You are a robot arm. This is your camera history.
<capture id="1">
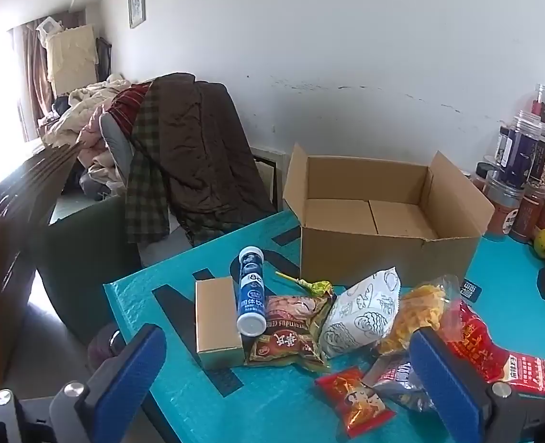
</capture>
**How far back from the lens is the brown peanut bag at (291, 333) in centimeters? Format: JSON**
{"result_cm": 26.3}

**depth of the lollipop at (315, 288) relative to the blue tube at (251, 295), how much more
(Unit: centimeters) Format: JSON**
{"result_cm": 4.8}

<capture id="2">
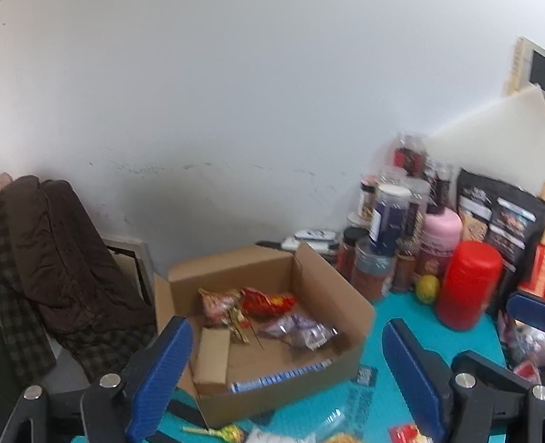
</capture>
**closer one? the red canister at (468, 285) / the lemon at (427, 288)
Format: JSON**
{"result": "red canister"}

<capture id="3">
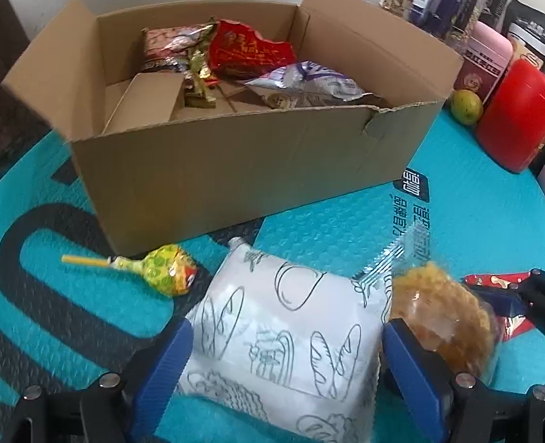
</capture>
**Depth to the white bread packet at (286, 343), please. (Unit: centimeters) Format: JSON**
{"result_cm": 10.0}

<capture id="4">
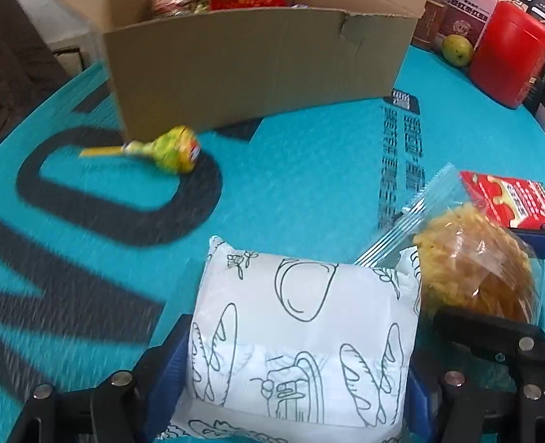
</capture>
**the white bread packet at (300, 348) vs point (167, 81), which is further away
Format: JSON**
{"result": "point (167, 81)"}

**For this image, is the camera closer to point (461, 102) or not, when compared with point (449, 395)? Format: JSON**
{"result": false}

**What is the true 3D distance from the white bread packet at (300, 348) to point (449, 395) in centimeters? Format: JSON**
{"result_cm": 4.5}

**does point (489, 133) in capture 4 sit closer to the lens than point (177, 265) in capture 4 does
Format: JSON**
{"result": false}

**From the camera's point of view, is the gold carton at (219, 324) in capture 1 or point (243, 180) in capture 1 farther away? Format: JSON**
{"result": "point (243, 180) in capture 1"}

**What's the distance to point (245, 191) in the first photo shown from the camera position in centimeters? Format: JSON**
{"result_cm": 101.5}

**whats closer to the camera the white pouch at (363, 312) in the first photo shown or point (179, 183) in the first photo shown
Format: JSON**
{"result": "white pouch at (363, 312) in the first photo shown"}

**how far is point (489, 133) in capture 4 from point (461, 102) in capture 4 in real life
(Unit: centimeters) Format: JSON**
{"result_cm": 5.4}

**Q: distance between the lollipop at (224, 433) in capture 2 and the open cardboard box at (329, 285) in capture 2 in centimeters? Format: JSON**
{"result_cm": 26.5}

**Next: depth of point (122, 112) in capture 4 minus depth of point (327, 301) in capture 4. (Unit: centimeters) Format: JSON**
{"result_cm": 6.8}

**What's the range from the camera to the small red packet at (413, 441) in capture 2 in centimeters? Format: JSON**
{"result_cm": 26.6}

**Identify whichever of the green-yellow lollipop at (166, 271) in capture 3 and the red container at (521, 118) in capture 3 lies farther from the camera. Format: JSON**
{"result": "red container"}

